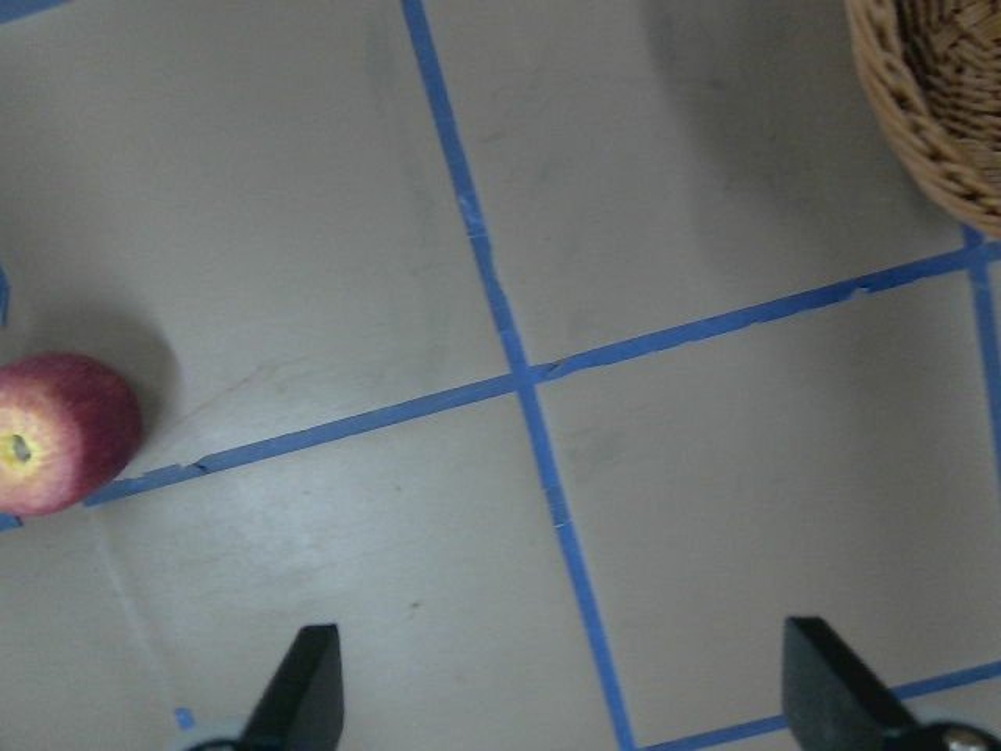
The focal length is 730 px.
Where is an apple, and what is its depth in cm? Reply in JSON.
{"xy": [71, 421], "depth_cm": 33.2}
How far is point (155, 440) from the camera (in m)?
0.39
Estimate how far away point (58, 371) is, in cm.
34.7
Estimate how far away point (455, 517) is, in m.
0.40
